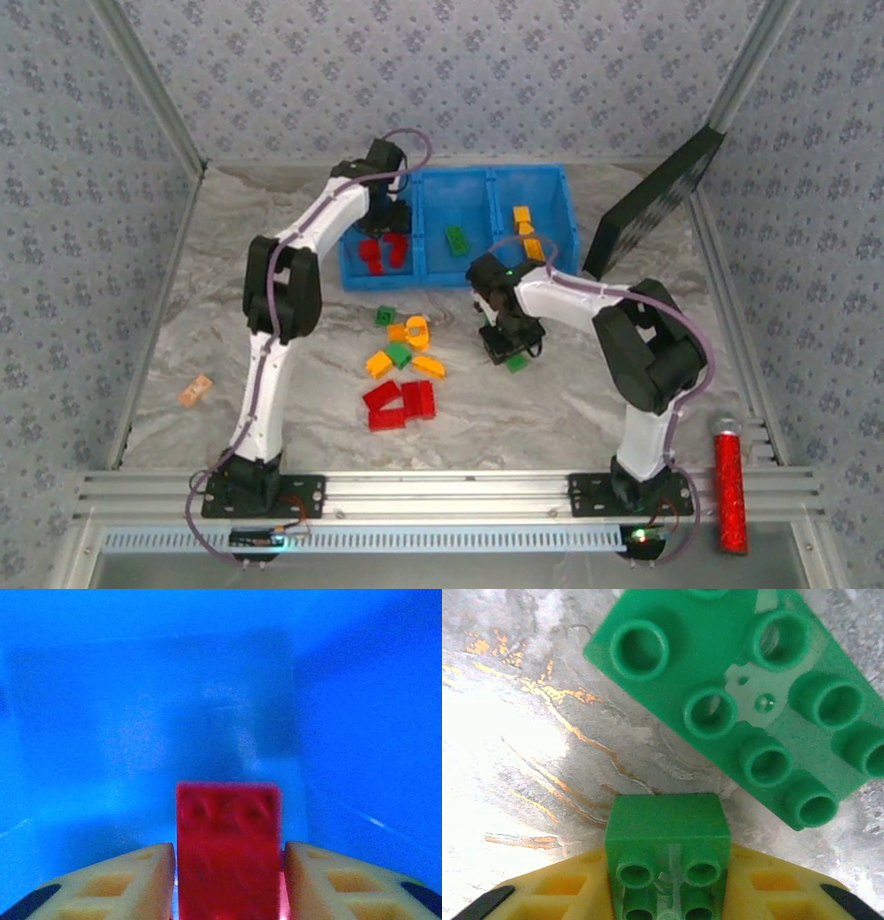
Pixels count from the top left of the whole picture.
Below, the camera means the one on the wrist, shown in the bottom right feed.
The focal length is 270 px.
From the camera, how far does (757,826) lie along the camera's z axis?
0.09 metres

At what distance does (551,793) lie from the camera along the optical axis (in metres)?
0.08

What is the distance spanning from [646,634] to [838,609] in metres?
0.05

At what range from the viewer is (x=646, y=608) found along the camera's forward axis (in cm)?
4.4

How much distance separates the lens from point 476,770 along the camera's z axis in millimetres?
78

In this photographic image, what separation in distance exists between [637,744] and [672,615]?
38 mm

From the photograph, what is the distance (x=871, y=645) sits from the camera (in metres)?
0.07

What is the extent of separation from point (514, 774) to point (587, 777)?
0.02m

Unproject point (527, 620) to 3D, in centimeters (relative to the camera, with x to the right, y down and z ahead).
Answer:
(-3.1, -3.1, 6.1)

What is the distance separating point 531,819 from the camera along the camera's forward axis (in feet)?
0.28

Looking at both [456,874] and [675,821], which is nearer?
[675,821]

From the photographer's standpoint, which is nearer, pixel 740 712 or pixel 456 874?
pixel 740 712

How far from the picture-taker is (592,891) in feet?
0.20

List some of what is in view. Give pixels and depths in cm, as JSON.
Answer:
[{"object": "small green lego", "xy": [669, 855], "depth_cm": 7.1}, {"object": "desk", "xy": [525, 727], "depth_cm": 7.2}, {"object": "bigger green lego", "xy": [747, 706], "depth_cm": 5.2}]

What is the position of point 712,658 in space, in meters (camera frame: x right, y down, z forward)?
(0.009, -0.017, 0.048)

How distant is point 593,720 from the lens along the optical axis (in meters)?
0.07

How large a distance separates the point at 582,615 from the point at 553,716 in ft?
0.09

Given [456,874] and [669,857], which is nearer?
[669,857]
